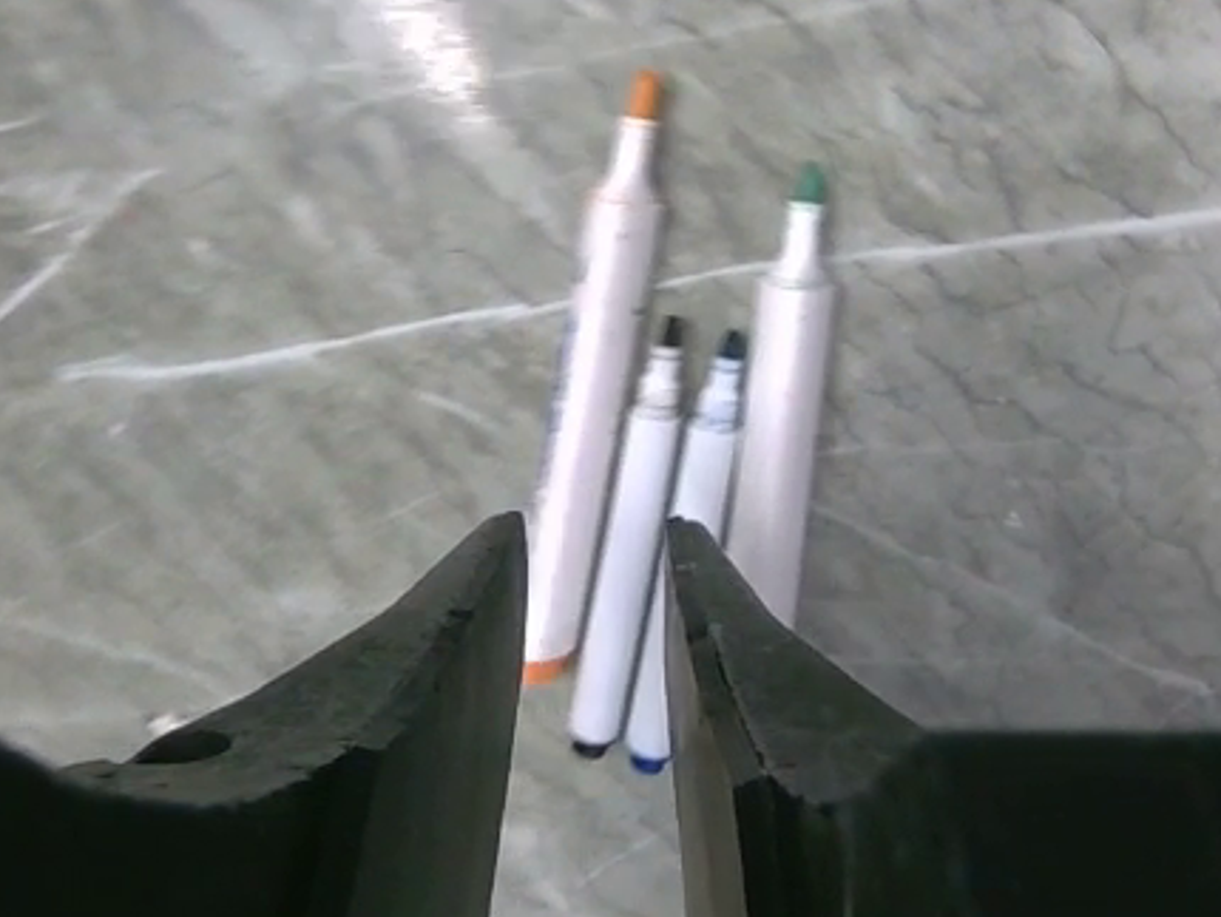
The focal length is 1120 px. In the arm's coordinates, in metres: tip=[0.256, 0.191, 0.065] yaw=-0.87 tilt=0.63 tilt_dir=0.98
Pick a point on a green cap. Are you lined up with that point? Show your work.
Green cap: pixel (813, 185)
Going straight down, the gripper lands at: (657, 437)
Offset right in the image ~ 0.025 m
Offset up in the image ~ 0.043 m
Image right, in the arm's axes = (cos(yaw), sin(yaw)) = (cos(-0.87), sin(-0.87)) = (0.645, -0.764)
Image up, in the arm's axes = (-sin(yaw), cos(yaw)) = (0.764, 0.645)
Move = offset right * image right + offset up * image up = 0.025 * (0.645, -0.764) + 0.043 * (0.764, 0.645) = (0.049, 0.009) m
New position = tip + move = (0.256, 0.191) + (0.049, 0.009) = (0.305, 0.200) m
Distance to move = sqrt(0.049**2 + 0.009**2) = 0.050 m
Lined up (within 0.02 m)? 0.050 >= 0.02, so no
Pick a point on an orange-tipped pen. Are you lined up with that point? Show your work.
Orange-tipped pen: pixel (648, 92)
Going straight down, the gripper lands at: (657, 437)
Offset right in the image ~ -0.002 m
Offset up in the image ~ 0.058 m
Image right, in the arm's axes = (cos(yaw), sin(yaw)) = (cos(-0.87), sin(-0.87)) = (0.645, -0.764)
Image up, in the arm's axes = (-sin(yaw), cos(yaw)) = (0.764, 0.645)
Move = offset right * image right + offset up * image up = -0.002 * (0.645, -0.764) + 0.058 * (0.764, 0.645) = (0.043, 0.039) m
New position = tip + move = (0.256, 0.191) + (0.043, 0.039) = (0.299, 0.230) m
Distance to move = sqrt(0.043**2 + 0.039**2) = 0.058 m
Lined up (within 0.02 m)? 0.058 >= 0.02, so no
